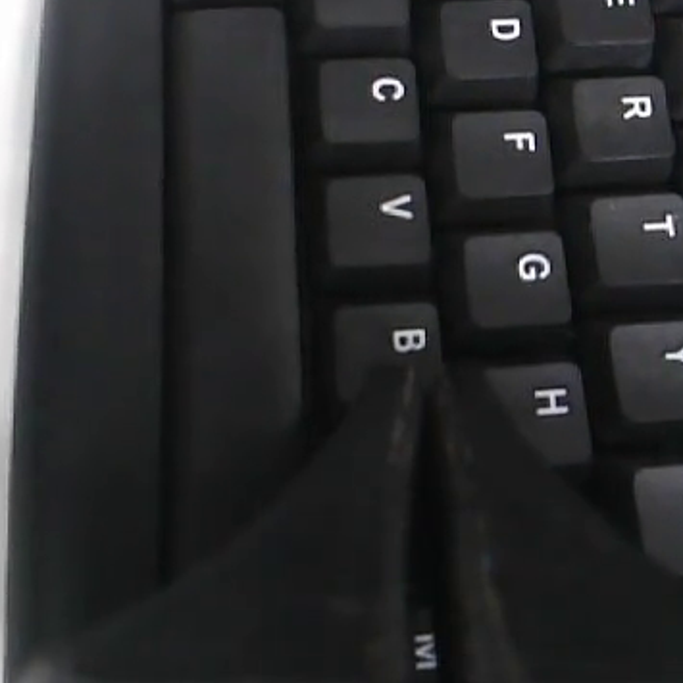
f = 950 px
Q: Tell me the along-axis distance from the gripper's tips to the keyboard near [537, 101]. (in cm) Leave out the unit.
A: 4.1
Q: sideways move needed to align with the keyboard? (in cm)
A: right 1.8
Q: Looking at this frame, how far are the fingertips from the space bar? (in cm) Leave out the unit.
A: 3.6
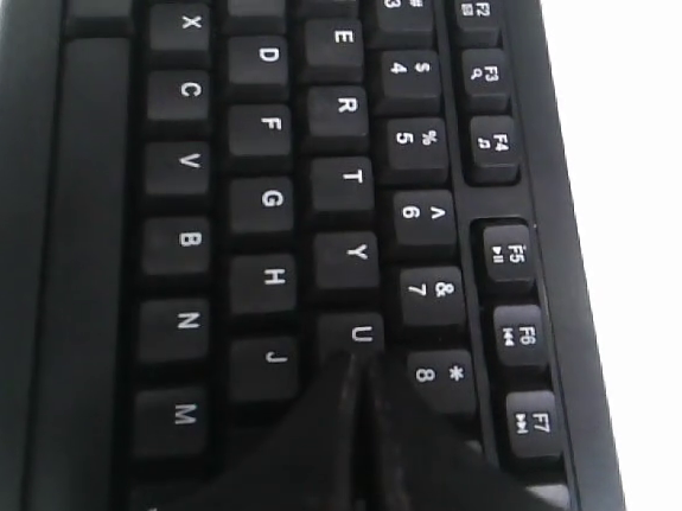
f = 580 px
Q: Tell me the along-axis distance from the gripper's tips to the keyboard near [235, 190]. (in cm) Leave out the unit.
A: 3.2
Q: sideways move needed to align with the keyboard? (in cm)
A: left 2.9
Q: Looking at this frame, how far are the fingertips from the space bar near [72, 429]? (in cm) Leave out the unit.
A: 5.9
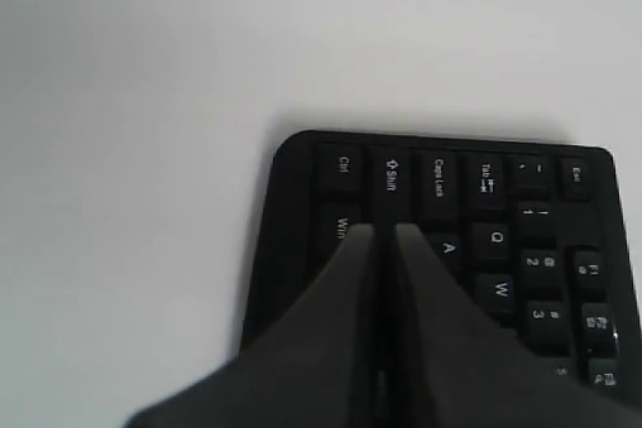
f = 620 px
Q: Tell me the along-axis distance from the gripper's tips to the keyboard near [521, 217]. (in cm) Leave out the unit.
A: 11.1
Q: sideways move needed to align with the keyboard? (in cm)
A: right 5.6
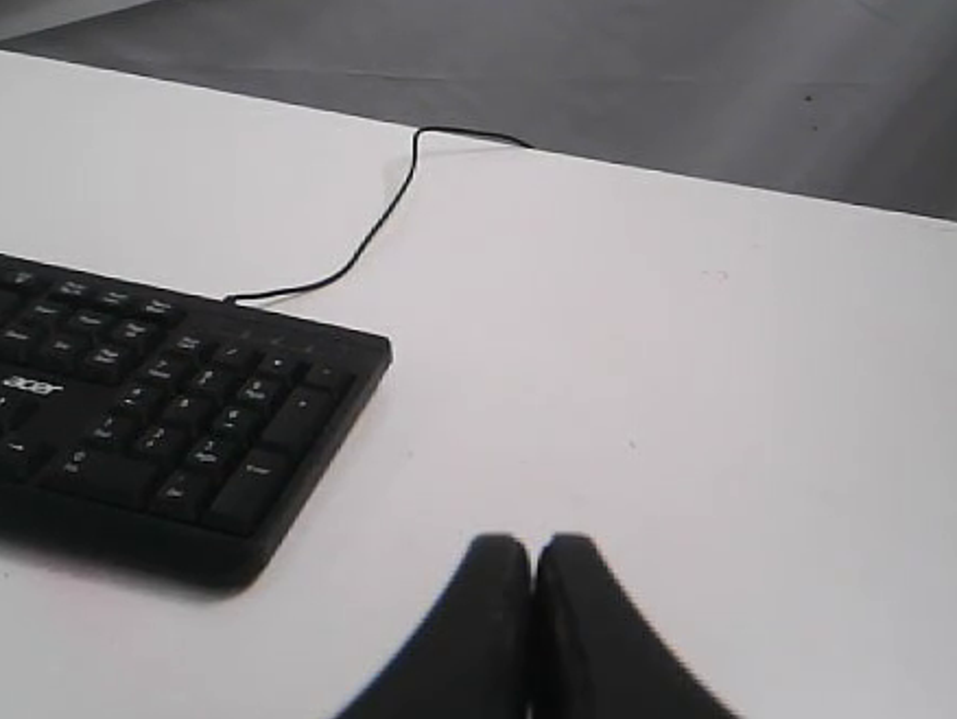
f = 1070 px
Q: Tell me the along-axis distance from the gripper's tips to the keyboard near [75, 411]. (in cm) Leave out the unit.
A: 25.8
Q: sideways move needed to align with the keyboard? (in cm)
A: left 15.7
